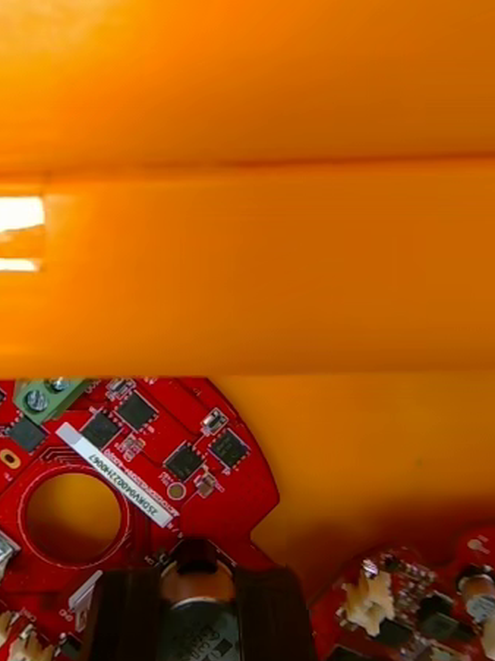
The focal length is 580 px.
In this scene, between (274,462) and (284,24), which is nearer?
(284,24)

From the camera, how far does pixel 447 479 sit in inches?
4.65

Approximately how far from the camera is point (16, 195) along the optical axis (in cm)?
3.7

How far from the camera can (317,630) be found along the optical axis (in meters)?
0.120

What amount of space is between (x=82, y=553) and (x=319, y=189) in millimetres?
91

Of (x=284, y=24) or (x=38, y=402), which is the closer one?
(x=284, y=24)

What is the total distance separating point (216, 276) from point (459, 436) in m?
0.090

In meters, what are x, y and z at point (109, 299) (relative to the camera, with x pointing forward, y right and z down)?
(0.039, -0.010, -0.002)

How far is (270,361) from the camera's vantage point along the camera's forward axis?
42 mm

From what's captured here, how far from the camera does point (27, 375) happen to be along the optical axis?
4.1 cm

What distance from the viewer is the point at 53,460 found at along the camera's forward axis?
0.092 meters

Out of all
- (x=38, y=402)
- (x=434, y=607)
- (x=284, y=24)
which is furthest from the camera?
(x=434, y=607)

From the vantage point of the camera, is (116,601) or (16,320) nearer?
(16,320)

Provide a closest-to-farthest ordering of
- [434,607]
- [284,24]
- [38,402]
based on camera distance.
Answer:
1. [284,24]
2. [38,402]
3. [434,607]

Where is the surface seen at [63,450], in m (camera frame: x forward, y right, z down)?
(0.092, -0.030, 0.020)

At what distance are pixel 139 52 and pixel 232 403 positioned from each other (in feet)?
0.267

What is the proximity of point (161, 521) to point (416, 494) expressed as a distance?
0.169 ft

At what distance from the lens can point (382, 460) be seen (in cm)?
11.6

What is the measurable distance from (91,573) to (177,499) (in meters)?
0.021

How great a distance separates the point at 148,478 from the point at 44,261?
0.224ft

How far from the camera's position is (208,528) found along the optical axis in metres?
0.106

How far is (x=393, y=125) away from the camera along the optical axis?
37mm

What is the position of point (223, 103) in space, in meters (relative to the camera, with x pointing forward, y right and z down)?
(0.036, -0.002, -0.014)
